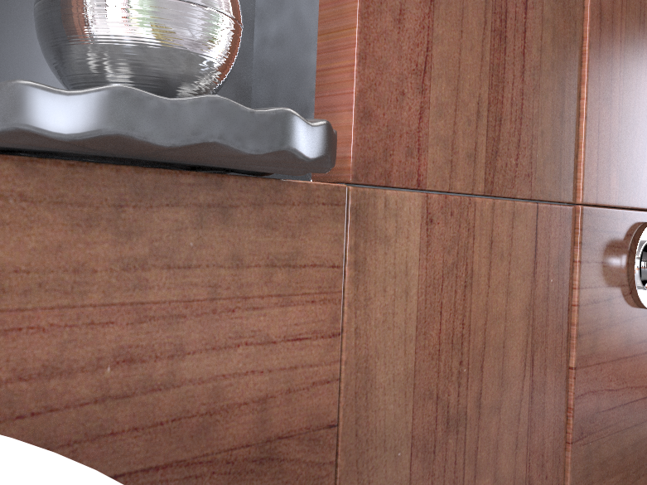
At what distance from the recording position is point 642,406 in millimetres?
832

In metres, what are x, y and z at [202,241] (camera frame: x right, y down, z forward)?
(-0.07, 0.00, 0.42)

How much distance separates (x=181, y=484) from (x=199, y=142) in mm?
220

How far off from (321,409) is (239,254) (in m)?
0.13

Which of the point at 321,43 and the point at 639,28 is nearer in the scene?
the point at 321,43

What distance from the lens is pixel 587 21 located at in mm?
709

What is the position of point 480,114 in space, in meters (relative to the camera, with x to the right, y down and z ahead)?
(0.13, -0.10, 0.60)

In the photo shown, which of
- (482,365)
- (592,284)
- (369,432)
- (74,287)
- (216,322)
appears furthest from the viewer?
(592,284)

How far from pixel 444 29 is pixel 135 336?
33 cm

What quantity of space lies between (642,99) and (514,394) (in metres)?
0.37

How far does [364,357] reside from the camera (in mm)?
518

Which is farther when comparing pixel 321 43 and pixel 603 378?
pixel 603 378

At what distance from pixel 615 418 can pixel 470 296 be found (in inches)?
11.8

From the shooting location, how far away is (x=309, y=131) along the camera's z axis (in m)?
0.34

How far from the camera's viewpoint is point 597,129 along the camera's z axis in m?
0.73

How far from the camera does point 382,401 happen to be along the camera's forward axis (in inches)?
21.0

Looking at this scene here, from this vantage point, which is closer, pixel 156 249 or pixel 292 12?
pixel 156 249

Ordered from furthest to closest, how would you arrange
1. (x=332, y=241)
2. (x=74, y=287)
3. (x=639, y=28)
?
(x=639, y=28)
(x=332, y=241)
(x=74, y=287)

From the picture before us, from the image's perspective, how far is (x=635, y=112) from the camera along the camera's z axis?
79 centimetres

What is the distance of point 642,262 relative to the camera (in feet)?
2.61

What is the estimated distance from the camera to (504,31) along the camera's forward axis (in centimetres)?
62

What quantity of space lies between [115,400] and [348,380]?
0.57ft

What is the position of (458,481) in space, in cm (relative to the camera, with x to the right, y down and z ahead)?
(11, 19, 60)
